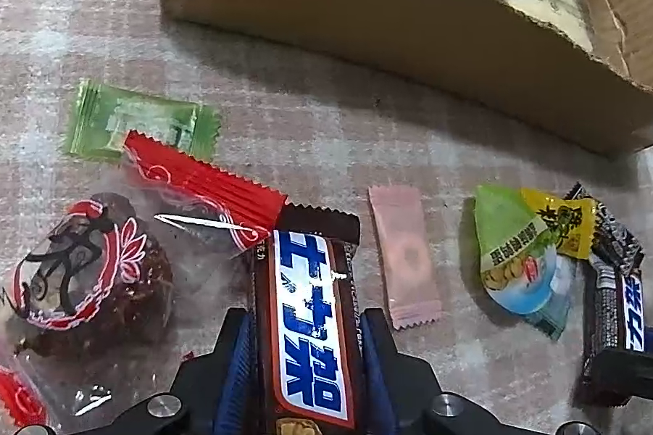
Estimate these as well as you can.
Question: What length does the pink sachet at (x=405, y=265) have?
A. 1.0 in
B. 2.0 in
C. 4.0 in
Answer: B

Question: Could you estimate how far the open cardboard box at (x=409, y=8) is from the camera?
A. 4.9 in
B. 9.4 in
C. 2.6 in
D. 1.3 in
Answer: A

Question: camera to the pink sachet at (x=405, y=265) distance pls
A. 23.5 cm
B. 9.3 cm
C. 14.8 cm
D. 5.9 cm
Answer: C

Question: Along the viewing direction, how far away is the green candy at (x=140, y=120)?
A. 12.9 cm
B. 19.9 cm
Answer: A

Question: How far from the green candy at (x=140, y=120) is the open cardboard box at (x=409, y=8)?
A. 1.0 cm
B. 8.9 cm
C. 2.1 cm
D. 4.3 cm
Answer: B

